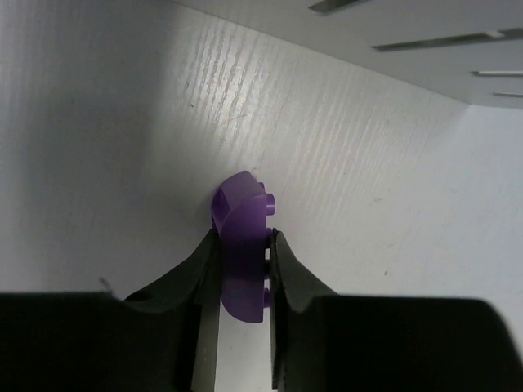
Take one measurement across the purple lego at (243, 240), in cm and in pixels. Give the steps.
Physical size ≈ 6.8 cm
Edges: (243, 171), (243, 321)
Size in pixels = 321 − 171 = 150 px
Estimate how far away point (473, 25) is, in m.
0.068
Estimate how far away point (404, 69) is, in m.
0.132
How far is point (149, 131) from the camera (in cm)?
13.5
